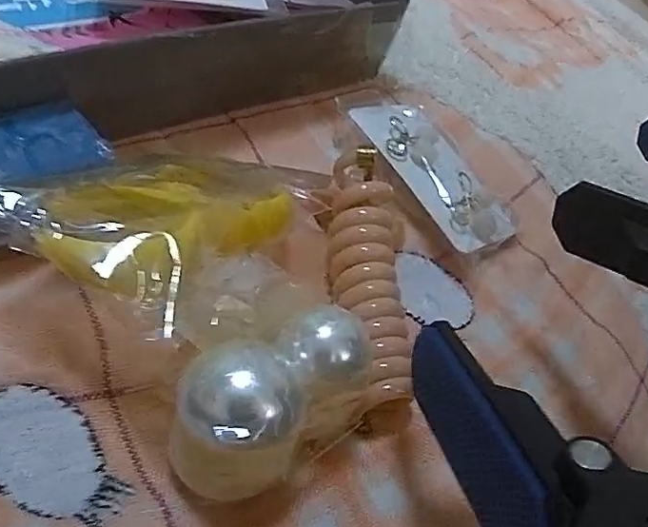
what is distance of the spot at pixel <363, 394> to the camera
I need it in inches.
4.8 inches
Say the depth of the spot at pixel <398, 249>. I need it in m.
0.178 meters
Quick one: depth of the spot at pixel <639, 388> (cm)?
17.2 centimeters
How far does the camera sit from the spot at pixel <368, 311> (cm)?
14.4 centimeters
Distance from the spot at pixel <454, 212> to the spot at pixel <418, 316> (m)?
0.038 meters
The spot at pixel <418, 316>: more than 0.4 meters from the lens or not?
no
